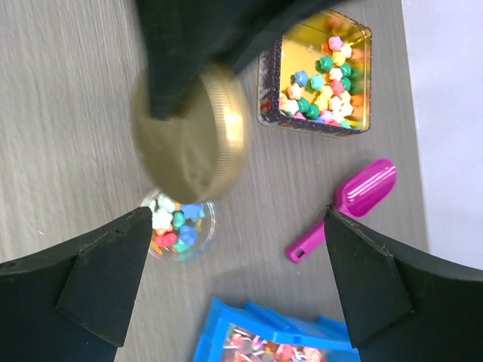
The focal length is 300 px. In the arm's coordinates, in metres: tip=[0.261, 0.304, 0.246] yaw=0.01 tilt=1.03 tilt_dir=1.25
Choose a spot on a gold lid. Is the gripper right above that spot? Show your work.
Gold lid: at (193, 150)
Going straight down, the gripper lands at: (158, 209)
Gap right in the picture ~ -0.022 m (measured parallel to the ground, though from here the point appears right of the landing spot)
Gap up in the picture ~ 0.032 m
Picture right, in the arm's axes = (cos(yaw), sin(yaw)) = (cos(0.01), sin(0.01)) = (1.000, 0.010)
Picture up, in the arm's axes = (-sin(yaw), cos(yaw)) = (-0.010, 1.000)
Move = gap right * picture right + gap up * picture up = -0.022 * (1.000, 0.010) + 0.032 * (-0.010, 1.000) = (-0.022, 0.032) m
Target = tip + move = (0.261, 0.304) + (-0.022, 0.032) = (0.239, 0.336) m
Distance to move = sqrt((-0.022)**2 + 0.032**2) = 0.039 m
Lined up (within 0.02 m)? 0.039 >= 0.02, so no
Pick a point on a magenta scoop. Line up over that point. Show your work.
Magenta scoop: at (358, 195)
Going straight down, the gripper lands at: (158, 209)
Gap right in the picture ~ 0.304 m
Gap up in the picture ~ 0.019 m
Picture right, in the arm's axes = (cos(yaw), sin(yaw)) = (cos(0.01), sin(0.01)) = (1.000, 0.010)
Picture up, in the arm's axes = (-sin(yaw), cos(yaw)) = (-0.010, 1.000)
Move = gap right * picture right + gap up * picture up = 0.304 * (1.000, 0.010) + 0.019 * (-0.010, 1.000) = (0.304, 0.022) m
Target = tip + move = (0.261, 0.304) + (0.304, 0.022) = (0.565, 0.326) m
Distance to move = sqrt(0.304**2 + 0.022**2) = 0.305 m
Lined up to begin with (within 0.02 m)? 0.305 >= 0.02, so no
